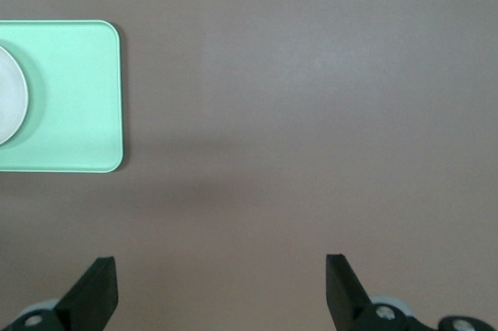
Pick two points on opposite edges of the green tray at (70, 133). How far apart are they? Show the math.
Real span: about 26.6 cm
Edges: (35, 21), (35, 171)
Apparent span = 171 - 21 = 150 px
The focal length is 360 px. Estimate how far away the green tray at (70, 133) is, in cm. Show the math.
Distance from the camera = focal length * real span / apparent span = 360 * 26.6 / 150 = 63.8 cm
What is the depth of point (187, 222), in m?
0.649
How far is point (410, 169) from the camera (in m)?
0.625
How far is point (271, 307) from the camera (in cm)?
66.2
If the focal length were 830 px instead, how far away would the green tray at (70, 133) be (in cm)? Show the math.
Distance from the camera = focal length * real span / apparent span = 830 * 26.6 / 150 = 147.2 cm
